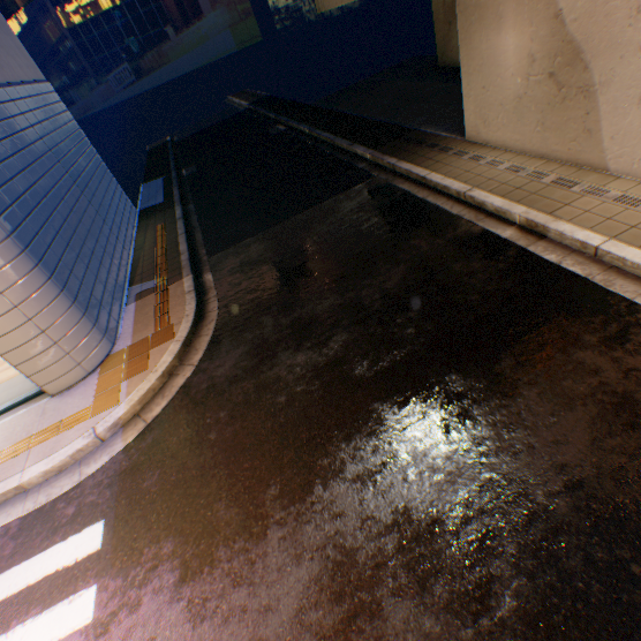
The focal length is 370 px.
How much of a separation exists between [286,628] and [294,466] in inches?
56.6

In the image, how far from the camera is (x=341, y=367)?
17.1ft

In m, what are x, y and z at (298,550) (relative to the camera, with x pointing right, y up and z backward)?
(-0.23, -2.24, -3.69)

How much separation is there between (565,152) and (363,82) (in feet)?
46.6

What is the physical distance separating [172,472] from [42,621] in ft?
5.94

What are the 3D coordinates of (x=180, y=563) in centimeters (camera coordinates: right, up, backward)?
(-148, -255, -396)

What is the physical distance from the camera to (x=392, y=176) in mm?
9197

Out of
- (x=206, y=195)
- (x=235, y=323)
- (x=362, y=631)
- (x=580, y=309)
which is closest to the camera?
(x=362, y=631)

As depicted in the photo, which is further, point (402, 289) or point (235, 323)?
point (235, 323)

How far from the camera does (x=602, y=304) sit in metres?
4.62

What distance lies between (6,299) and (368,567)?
6123 mm

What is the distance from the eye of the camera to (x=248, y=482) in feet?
14.4

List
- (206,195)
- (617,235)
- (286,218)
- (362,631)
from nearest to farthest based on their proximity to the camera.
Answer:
(362,631) < (617,235) < (286,218) < (206,195)

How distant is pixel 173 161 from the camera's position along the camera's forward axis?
60.3ft

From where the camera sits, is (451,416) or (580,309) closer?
(451,416)

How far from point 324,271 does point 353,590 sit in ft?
16.5

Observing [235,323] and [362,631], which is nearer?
[362,631]

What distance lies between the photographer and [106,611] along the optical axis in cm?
384

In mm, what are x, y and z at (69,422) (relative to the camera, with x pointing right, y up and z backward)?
(-4012, -1616, -5867)

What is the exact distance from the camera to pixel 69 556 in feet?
14.5

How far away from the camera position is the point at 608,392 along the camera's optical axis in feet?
12.6

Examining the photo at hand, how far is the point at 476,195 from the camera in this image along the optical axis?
6950mm

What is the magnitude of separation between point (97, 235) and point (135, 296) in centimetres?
192
